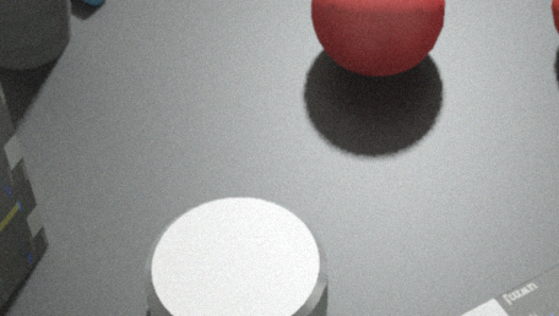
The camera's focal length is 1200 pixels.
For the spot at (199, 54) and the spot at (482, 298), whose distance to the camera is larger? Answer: spot at (199, 54)
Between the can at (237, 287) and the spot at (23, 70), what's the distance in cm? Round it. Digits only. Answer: 22
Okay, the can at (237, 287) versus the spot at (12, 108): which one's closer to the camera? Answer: can at (237, 287)
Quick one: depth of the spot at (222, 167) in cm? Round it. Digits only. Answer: 64
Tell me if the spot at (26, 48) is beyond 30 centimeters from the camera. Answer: Yes.
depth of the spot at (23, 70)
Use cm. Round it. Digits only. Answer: 69
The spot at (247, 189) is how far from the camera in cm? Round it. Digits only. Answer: 63
